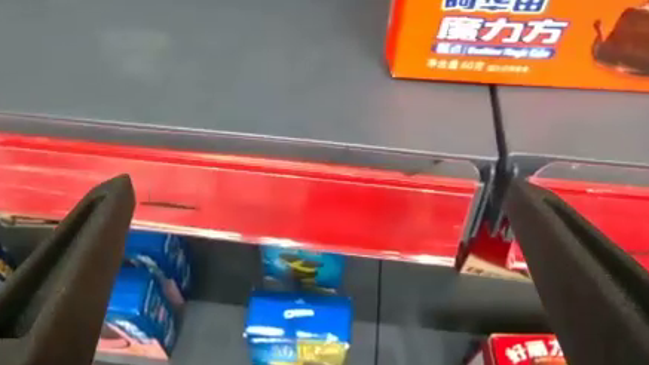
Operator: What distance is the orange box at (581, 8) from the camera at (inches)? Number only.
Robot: 7.7
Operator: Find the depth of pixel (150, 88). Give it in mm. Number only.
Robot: 221
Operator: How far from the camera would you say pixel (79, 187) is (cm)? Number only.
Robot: 21.3
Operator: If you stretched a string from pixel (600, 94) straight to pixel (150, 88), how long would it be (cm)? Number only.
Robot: 20.3
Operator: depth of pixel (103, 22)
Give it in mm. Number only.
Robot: 250
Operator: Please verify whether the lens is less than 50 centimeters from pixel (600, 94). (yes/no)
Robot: yes
